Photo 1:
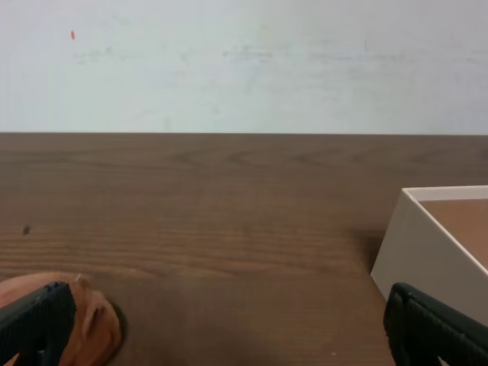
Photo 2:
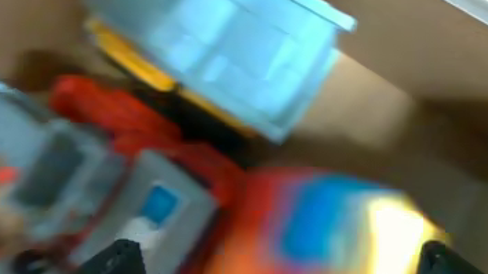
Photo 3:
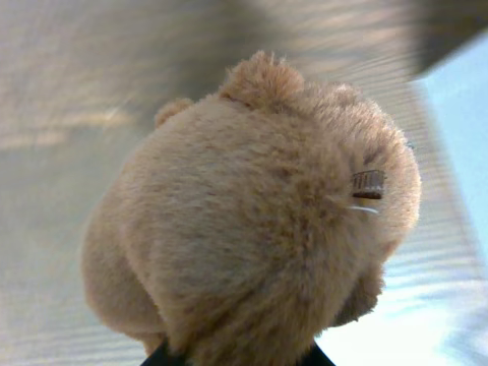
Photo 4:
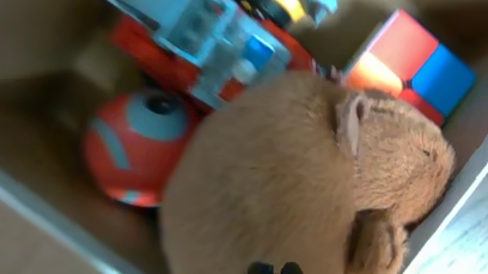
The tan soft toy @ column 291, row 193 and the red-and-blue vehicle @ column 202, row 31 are 76 millimetres apart.
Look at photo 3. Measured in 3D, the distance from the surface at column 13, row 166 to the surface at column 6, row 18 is 118 millimetres.
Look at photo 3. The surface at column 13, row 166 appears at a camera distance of 256 millimetres.
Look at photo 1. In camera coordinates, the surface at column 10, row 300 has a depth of 179 millimetres.
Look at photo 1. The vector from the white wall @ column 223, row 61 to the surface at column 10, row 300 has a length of 464 millimetres.
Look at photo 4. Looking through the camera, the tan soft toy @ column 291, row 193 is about 122 millimetres away.
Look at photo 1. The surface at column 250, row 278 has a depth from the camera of 320 millimetres.
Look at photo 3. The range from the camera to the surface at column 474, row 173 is 223 millimetres.
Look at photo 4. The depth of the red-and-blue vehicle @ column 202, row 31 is 157 millimetres.
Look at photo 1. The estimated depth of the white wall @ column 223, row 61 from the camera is 546 millimetres.
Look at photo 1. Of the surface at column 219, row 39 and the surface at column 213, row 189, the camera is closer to the surface at column 213, row 189.
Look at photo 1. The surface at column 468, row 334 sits 66 millimetres from the camera.
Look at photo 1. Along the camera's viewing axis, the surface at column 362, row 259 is 352 millimetres out.
